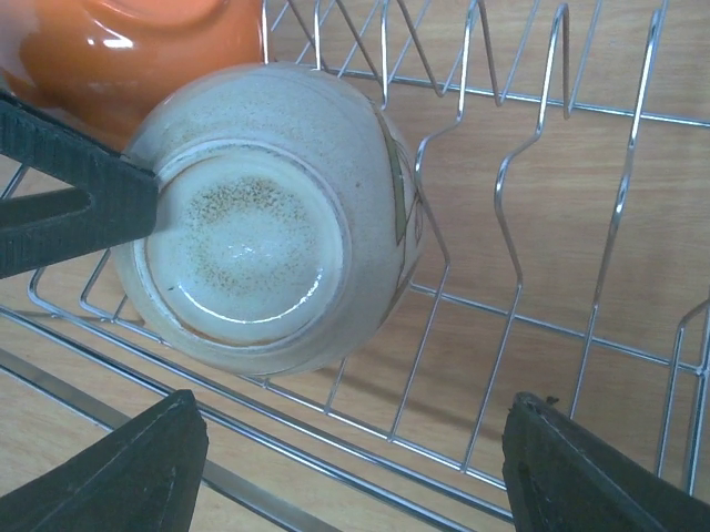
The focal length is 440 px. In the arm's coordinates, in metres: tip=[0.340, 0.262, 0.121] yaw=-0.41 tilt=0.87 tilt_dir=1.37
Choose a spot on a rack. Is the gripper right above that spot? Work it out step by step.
Rack: pixel (141, 348)
Going straight down, the gripper lands at: (415, 430)
Offset right in the picture ≈ -0.148 m
Offset up in the picture ≈ 0.042 m
Picture right, in the arm's axes = (cos(yaw), sin(yaw)) = (cos(-0.41), sin(-0.41)) = (0.917, -0.399)
Picture up, in the arm's axes = (-sin(yaw), cos(yaw)) = (0.399, 0.917)
Move = offset right × picture right + offset up × picture up = -0.148 × (0.917, -0.399) + 0.042 × (0.399, 0.917) = (-0.119, 0.098) m
Goal = tip + move = (0.340, 0.262) + (-0.119, 0.098) = (0.221, 0.360) m
Distance to move = √((-0.119)² + 0.098²) = 0.154 m
Lined up (within 0.02 m)? 0.154 ≥ 0.02, so no
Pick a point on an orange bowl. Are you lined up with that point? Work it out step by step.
Orange bowl: pixel (92, 61)
Going straight down, the gripper lands at: (415, 430)
Offset right in the picture ≈ -0.093 m
Offset up in the picture ≈ 0.118 m
Picture right, in the arm's axes = (cos(yaw), sin(yaw)) = (cos(-0.41), sin(-0.41)) = (0.917, -0.399)
Picture up, in the arm's axes = (-sin(yaw), cos(yaw)) = (0.399, 0.917)
Move = offset right × picture right + offset up × picture up = -0.093 × (0.917, -0.399) + 0.118 × (0.399, 0.917) = (-0.038, 0.145) m
Goal = tip + move = (0.340, 0.262) + (-0.038, 0.145) = (0.302, 0.407) m
Distance to move = √((-0.038)² + 0.145²) = 0.150 m
Lined up (within 0.02 m)? 0.150 ≥ 0.02, so no
